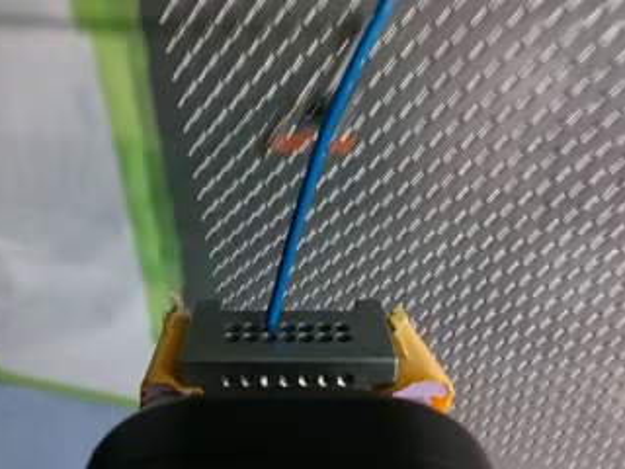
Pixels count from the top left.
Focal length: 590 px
### does the spot at <18, 26> exceed 60 centimeters in distance from the camera
no

### If you stretched a string from the spot at <528, 49> straight to the spot at <18, 26>, how long would it be?
approximately 35.0 centimeters

### Say the depth of the spot at <334, 348>.
approximately 11.3 centimeters

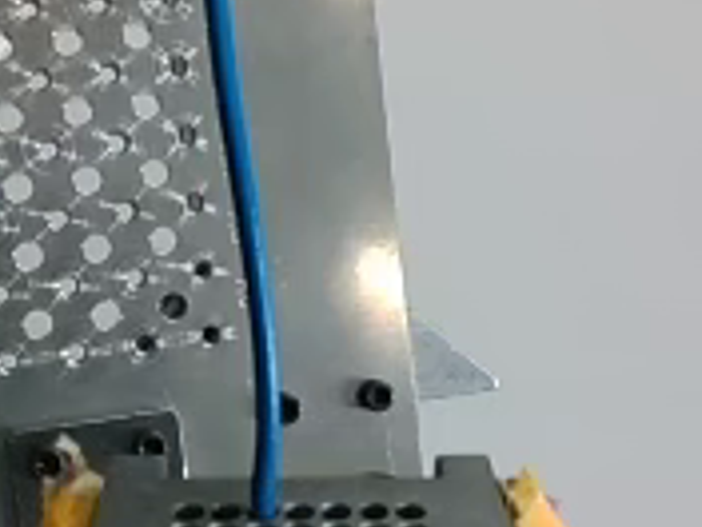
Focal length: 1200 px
### does the spot at <516, 425> exceed 24 centimeters in distance from the camera
yes

### If you stretched a string from the spot at <516, 425> straight to the spot at <688, 445>, how long would it be?
approximately 6.6 centimeters

### Say the depth of the spot at <532, 253>.
approximately 42.1 centimeters

